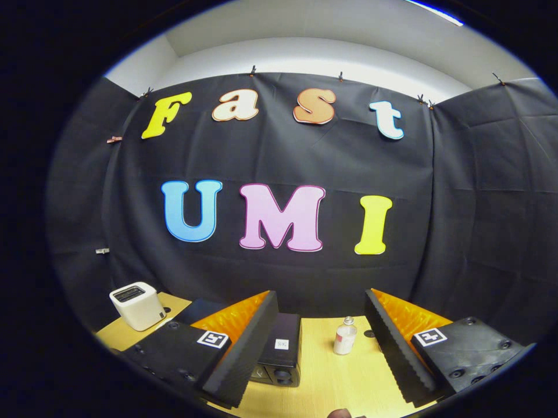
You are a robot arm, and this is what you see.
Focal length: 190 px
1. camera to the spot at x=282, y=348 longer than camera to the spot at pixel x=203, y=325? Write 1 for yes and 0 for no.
1
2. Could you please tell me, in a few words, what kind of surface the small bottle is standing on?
A light wooden tabletop.
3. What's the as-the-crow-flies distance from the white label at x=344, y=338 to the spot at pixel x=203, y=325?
Straight line: 0.481 metres.
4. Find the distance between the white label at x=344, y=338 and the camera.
The depth is 0.376 metres.
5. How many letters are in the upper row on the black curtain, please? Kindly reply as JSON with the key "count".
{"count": 4}
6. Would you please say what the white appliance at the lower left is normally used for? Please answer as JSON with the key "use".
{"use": "toasting bread"}
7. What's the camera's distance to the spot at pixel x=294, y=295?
0.841 metres from the camera.
